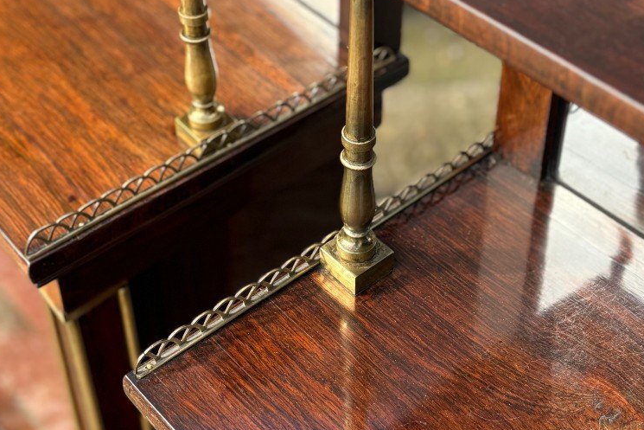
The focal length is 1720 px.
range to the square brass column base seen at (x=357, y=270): 116.2 centimetres
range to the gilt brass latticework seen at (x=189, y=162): 130.5 centimetres
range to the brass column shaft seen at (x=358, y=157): 113.2 centimetres
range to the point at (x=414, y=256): 119.7 centimetres
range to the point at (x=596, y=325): 115.0 centimetres
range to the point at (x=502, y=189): 125.4 centimetres
